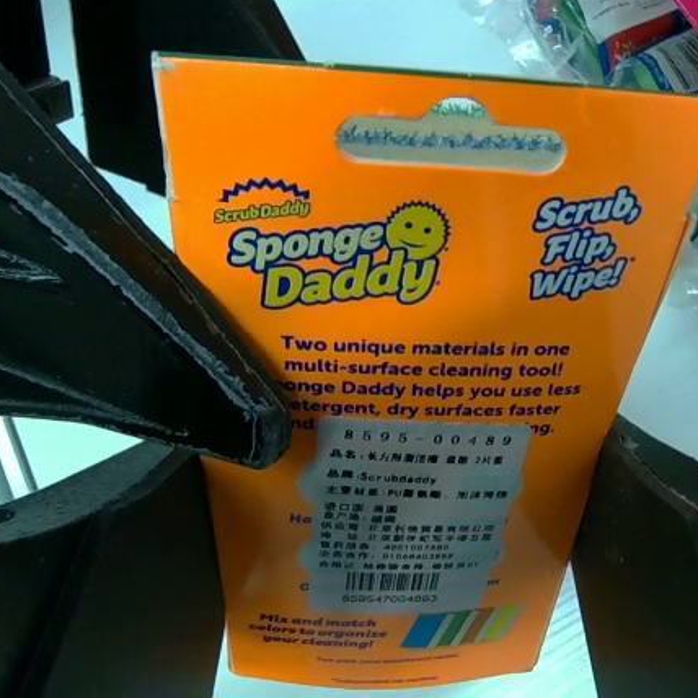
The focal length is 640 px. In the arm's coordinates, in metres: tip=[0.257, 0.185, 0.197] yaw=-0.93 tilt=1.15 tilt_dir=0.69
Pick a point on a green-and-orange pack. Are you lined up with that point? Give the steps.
Green-and-orange pack: pixel (439, 253)
Where the gripper would land, going straight down: (406, 398)
Offset right in the image ≈ 0.014 m
Offset up in the image ≈ 0.008 m
Image right, in the arm's axes = (cos(yaw), sin(yaw)) = (cos(-0.93), sin(-0.93)) = (0.598, -0.802)
Image up, in the arm's axes = (-sin(yaw), cos(yaw)) = (0.802, 0.598)
Move = offset right × image right + offset up × image up = 0.014 × (0.598, -0.802) + 0.008 × (0.802, 0.598) = (0.015, -0.006) m
Target = tip + move = (0.257, 0.185) + (0.015, -0.006) = (0.272, 0.179) m
Length of the move = √(0.015² + (-0.006)²) = 0.016 m
Lined up (within 0.02 m)? 0.016 < 0.02, so yes
